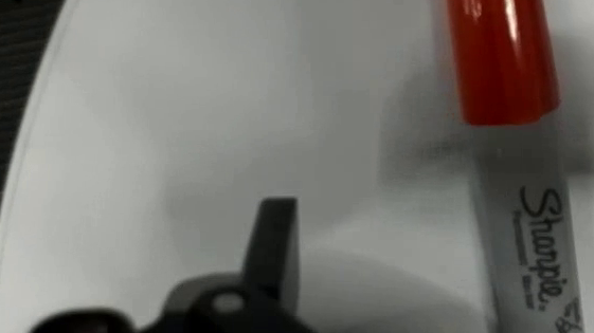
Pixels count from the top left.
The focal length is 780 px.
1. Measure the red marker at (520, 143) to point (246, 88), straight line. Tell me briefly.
Looks like 6.7 cm.
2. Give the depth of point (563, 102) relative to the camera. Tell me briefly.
It's about 18.9 cm away.
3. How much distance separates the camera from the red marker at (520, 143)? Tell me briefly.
17.6 cm or so.
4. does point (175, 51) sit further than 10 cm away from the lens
Yep.
